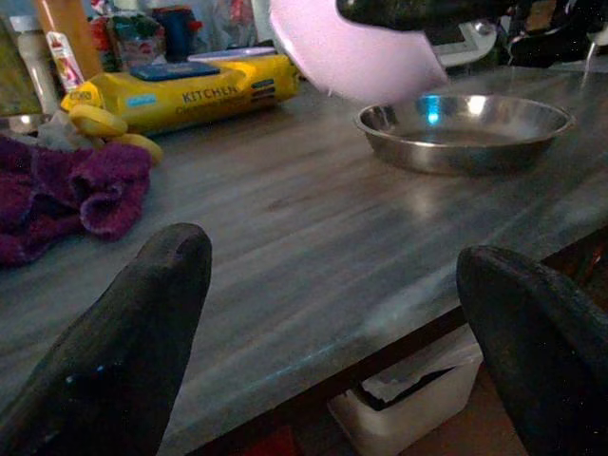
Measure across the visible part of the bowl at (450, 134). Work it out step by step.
True span: about 12.3 cm
Endpoints: (366, 134), (558, 134)
Span in the image = 558 - 366 = 192 px
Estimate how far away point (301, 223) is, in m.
0.221
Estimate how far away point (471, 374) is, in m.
0.776
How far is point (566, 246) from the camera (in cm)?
19.9
